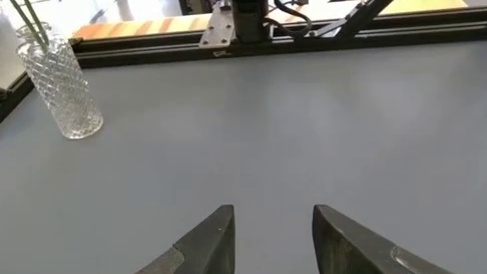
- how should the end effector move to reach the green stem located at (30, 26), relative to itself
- left 24.0 centimeters, then up 7.7 centimeters, then forward 27.8 centimeters
